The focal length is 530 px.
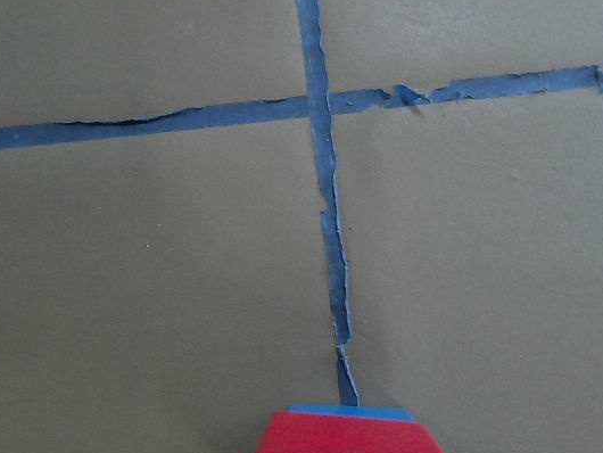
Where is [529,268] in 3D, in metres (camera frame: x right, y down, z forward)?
(0.099, 0.018, 0.228)

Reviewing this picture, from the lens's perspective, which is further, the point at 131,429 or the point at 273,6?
the point at 273,6

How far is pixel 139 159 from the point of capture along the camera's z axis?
23.7 centimetres

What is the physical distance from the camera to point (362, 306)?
228mm

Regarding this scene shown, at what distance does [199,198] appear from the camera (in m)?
0.235

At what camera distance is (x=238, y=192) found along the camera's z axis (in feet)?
0.770

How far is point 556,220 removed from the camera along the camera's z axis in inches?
9.04

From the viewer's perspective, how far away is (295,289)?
229 mm

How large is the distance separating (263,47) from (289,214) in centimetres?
7.8

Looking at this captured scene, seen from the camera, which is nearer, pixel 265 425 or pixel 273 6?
pixel 265 425

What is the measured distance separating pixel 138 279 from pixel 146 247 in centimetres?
1.4

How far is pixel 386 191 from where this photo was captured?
233 millimetres

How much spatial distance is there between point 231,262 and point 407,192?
83mm

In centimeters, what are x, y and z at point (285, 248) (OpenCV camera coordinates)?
(-0.7, 1.0, 23.1)

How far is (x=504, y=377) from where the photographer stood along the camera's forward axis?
223 mm

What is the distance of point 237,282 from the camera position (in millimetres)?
230

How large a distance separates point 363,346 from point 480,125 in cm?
11.1

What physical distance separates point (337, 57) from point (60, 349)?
177mm

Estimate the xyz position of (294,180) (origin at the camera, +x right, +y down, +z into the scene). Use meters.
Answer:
(-0.003, -0.020, 0.234)

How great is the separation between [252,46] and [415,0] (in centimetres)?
7.8
